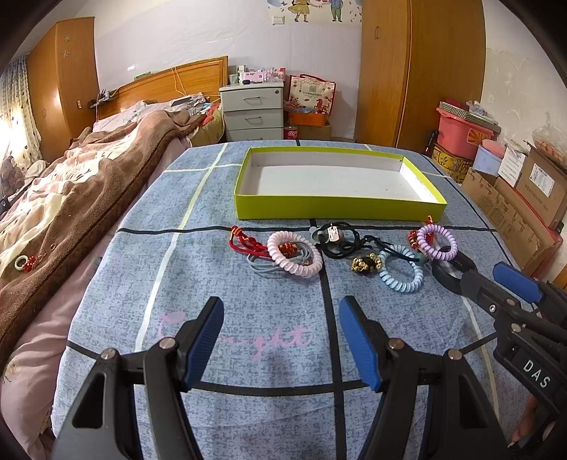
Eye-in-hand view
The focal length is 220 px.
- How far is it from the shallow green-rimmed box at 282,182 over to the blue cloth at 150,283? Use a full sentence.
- The Euclidean distance from the shallow green-rimmed box at 282,182 to the blue cloth at 150,283 measures 221 millimeters.
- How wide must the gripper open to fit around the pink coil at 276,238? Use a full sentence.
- Side to side, the width of the pink coil at 276,238 is about 55 millimeters.
